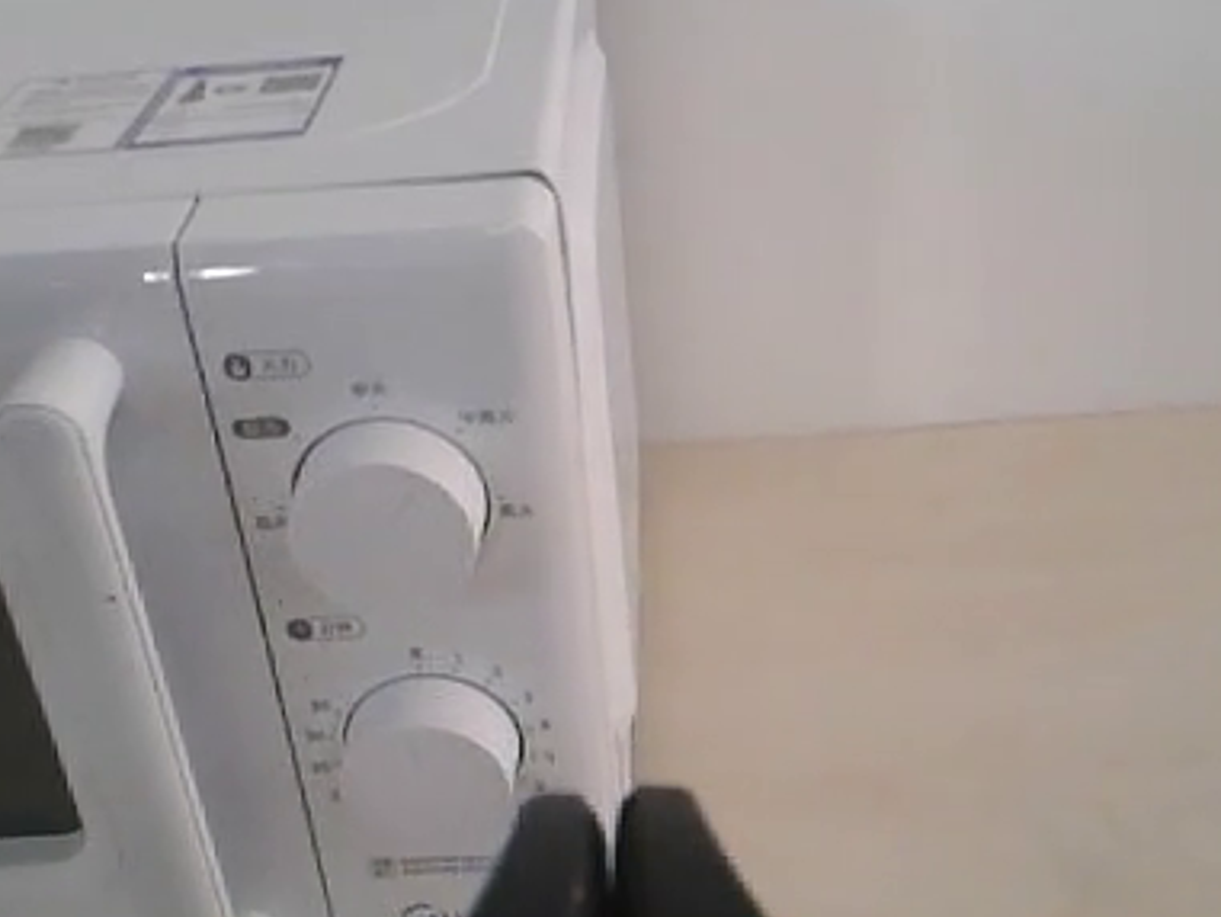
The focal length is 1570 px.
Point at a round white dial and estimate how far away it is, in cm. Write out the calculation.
Pixel: (392, 501)
Opposite edges: (290, 514), (485, 514)
Span in pixels = 485 − 290 = 195 px
Real span ≈ 4.4 cm
Depth = focal length × real span / span in pixels = 1570 × 4.4 / 195 = 35.4 cm
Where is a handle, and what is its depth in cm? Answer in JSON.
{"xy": [97, 662], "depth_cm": 35.9}
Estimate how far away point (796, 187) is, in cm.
67.4
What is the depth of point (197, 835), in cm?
40.2
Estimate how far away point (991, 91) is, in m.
0.648
